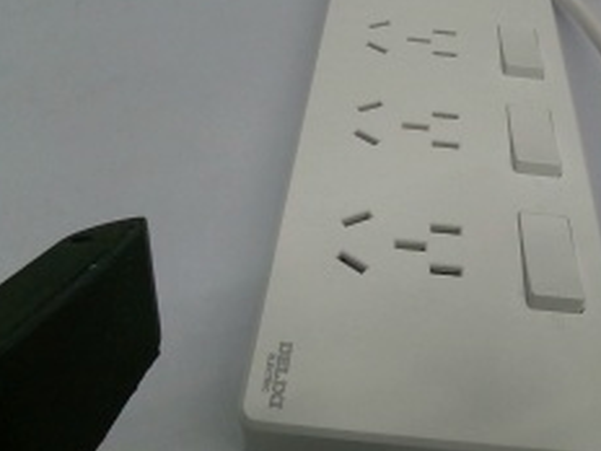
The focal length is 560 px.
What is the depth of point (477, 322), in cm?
13.3
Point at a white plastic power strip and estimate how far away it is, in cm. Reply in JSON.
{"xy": [439, 364], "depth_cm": 12.6}
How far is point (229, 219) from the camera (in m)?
0.18
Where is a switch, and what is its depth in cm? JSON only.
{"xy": [553, 278], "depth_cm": 14.0}
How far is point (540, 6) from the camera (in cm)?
21.5
